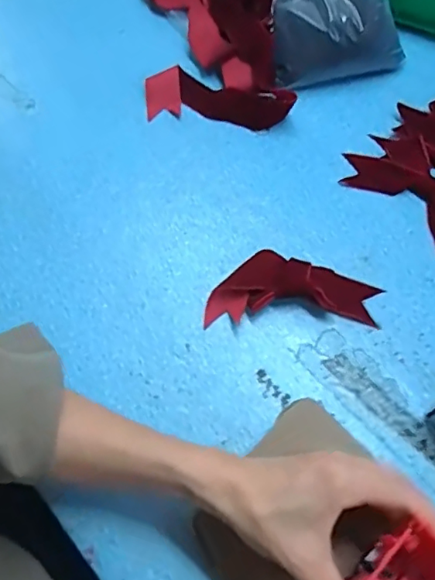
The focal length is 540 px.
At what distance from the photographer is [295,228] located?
526 millimetres

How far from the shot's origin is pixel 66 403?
371 mm

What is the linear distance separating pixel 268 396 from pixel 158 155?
271mm

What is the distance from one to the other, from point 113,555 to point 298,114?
0.453 meters

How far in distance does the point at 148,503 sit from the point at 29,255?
0.796 feet

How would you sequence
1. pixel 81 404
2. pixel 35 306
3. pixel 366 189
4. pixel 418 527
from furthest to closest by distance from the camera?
1. pixel 366 189
2. pixel 35 306
3. pixel 81 404
4. pixel 418 527

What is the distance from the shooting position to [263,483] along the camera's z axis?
0.348m

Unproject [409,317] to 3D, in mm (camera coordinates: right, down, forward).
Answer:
(169, 23, 490)

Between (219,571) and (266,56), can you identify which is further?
(266,56)

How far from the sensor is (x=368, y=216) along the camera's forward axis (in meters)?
0.533

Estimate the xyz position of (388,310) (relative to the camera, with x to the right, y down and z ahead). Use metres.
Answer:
(0.151, 0.017, 0.491)

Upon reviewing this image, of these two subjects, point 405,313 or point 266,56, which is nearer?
point 405,313

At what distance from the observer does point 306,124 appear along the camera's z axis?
23.06 inches

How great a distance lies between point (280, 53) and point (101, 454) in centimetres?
44.8

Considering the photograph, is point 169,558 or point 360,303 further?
point 360,303

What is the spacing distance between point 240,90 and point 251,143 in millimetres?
61

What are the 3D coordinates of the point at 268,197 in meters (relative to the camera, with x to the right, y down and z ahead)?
(0.051, -0.095, 0.544)

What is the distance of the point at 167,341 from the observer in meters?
0.475

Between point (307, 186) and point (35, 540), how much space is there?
0.401 meters

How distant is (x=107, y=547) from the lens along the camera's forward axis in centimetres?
40.6

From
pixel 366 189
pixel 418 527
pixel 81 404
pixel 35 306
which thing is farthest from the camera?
pixel 366 189

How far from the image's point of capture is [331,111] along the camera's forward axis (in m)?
0.593

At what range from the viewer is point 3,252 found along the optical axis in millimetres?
504
